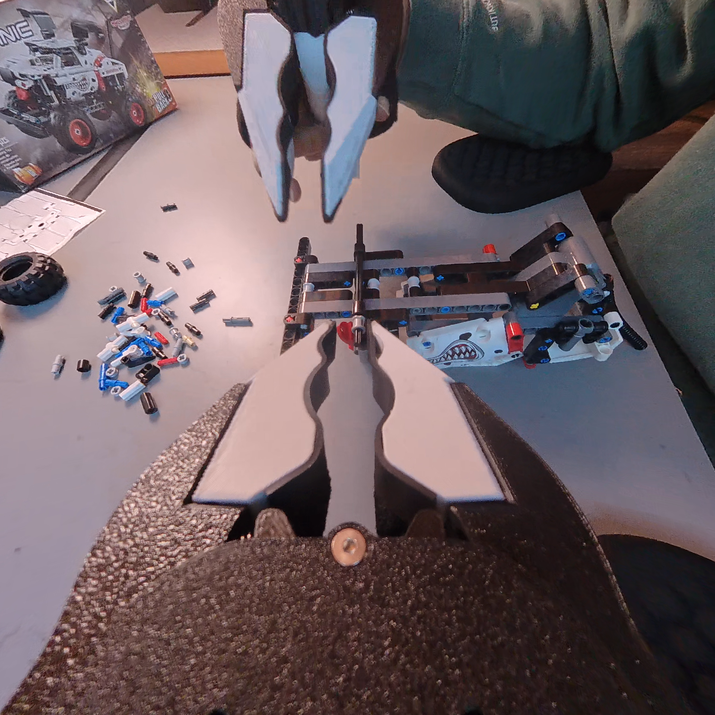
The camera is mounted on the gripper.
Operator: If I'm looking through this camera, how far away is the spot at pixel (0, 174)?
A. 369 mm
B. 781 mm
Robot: A. 369 mm
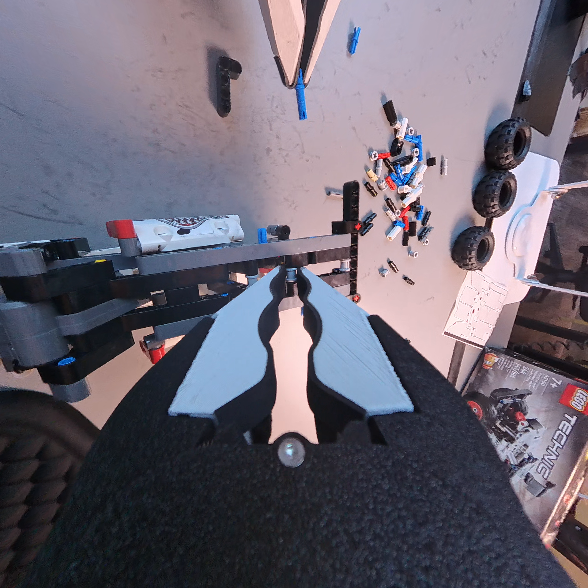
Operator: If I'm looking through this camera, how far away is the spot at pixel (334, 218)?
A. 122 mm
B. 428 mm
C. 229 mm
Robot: C. 229 mm
